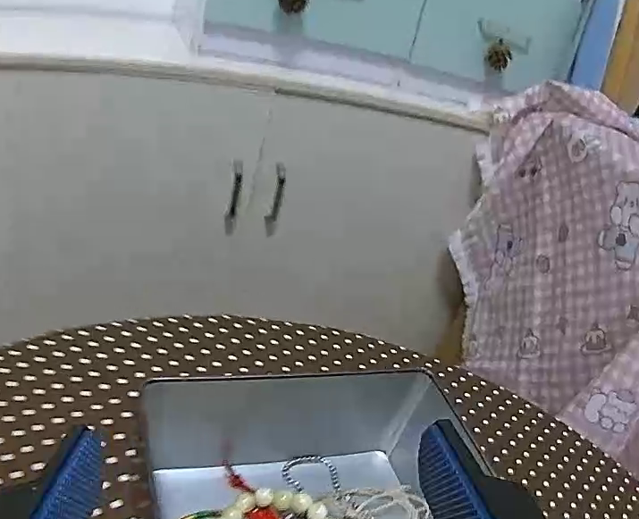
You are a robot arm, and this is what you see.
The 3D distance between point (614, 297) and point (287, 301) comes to 56.7 centimeters.
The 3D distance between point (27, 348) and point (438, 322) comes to 97.6 centimeters.
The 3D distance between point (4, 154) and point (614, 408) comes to 93.0 centimeters.
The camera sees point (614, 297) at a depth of 75.0 centimeters.
